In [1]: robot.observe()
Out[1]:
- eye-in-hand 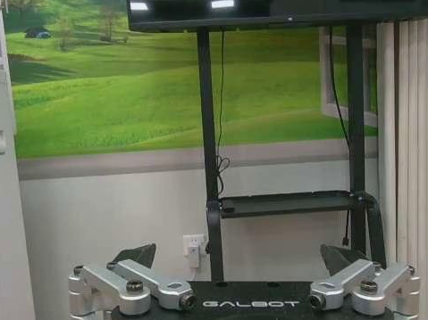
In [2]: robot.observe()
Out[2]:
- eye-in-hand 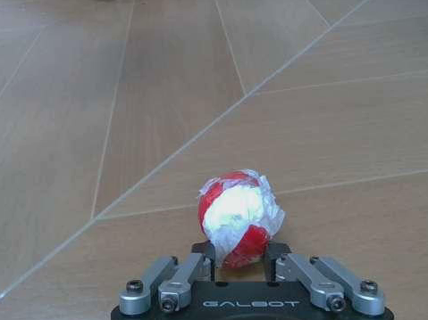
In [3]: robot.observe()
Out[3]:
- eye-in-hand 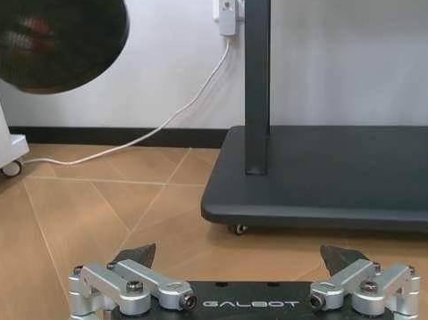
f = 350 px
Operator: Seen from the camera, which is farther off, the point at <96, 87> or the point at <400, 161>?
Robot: The point at <96, 87>
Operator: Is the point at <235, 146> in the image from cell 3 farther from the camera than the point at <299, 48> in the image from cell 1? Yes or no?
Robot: No
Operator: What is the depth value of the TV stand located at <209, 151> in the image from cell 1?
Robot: 1.21m
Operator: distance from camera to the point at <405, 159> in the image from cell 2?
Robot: 0.28m
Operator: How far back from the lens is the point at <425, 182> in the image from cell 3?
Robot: 0.61m
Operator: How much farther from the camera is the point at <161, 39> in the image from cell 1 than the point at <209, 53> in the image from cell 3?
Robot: 0.36m
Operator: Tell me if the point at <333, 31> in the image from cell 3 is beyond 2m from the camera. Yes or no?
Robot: No
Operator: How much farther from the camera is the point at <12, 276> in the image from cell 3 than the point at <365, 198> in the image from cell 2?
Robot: 0.32m
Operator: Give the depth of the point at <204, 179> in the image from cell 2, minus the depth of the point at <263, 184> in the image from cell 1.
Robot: -1.07m
